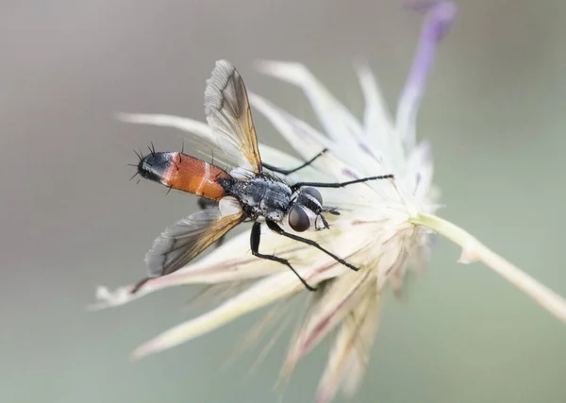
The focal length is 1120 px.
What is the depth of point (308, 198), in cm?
5.3
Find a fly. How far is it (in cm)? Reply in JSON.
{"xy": [232, 187], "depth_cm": 5.5}
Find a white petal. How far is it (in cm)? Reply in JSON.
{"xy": [225, 311], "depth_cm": 5.0}
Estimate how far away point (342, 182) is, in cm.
5.3
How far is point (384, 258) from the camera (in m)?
0.052
